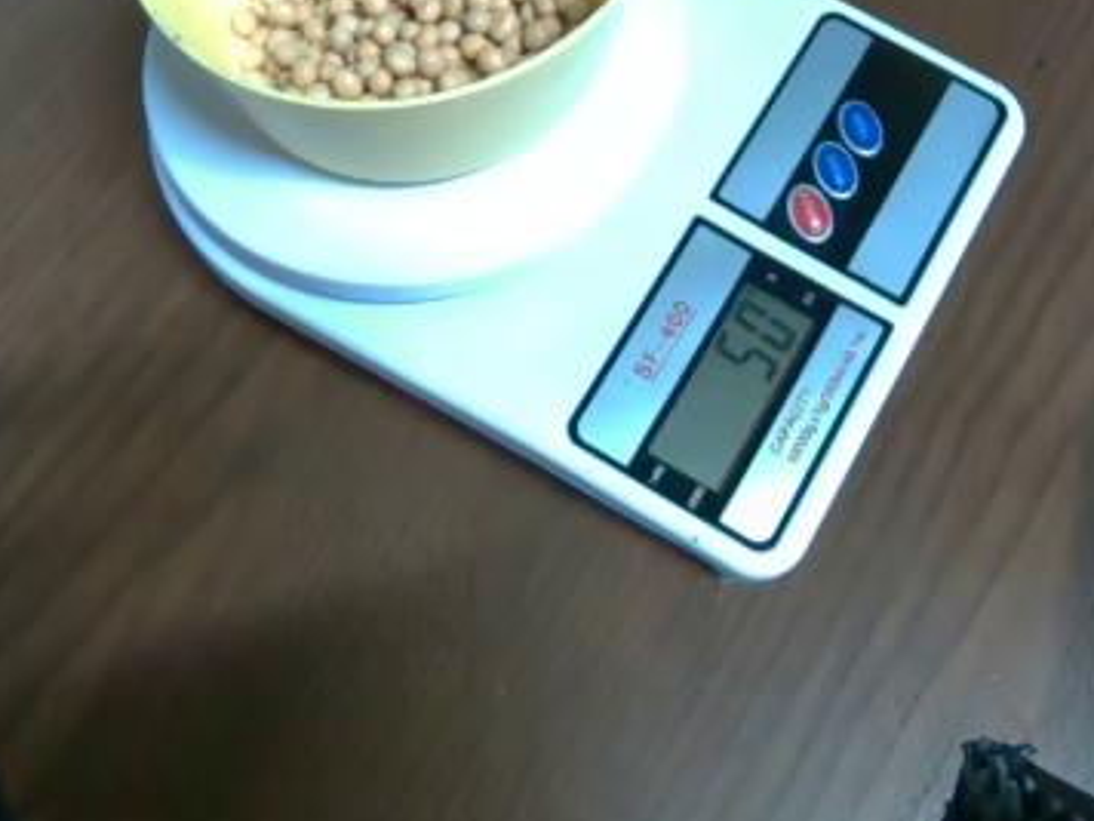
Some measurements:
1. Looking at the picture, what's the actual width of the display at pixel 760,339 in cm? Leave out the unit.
2.0
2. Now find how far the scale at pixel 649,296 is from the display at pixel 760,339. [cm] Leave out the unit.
2.9
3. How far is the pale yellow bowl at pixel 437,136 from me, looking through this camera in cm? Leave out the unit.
21.4
